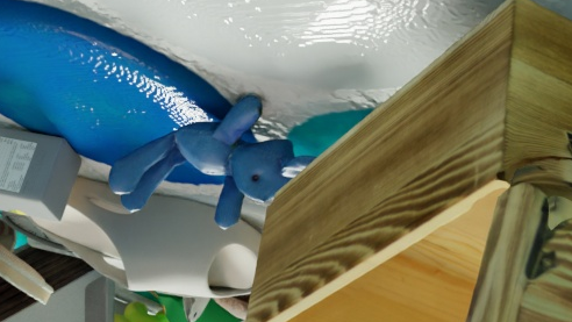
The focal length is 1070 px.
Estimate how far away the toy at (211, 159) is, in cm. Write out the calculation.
Endpoints: (108, 182), (312, 158)
True size ≈ 14.1 cm
Apparent size = √((312 - 108)² + (182 - 158)²) = 205 px
Distance = focal length × true size / apparent size = 1070 × 14.1 / 205 = 73.6 cm
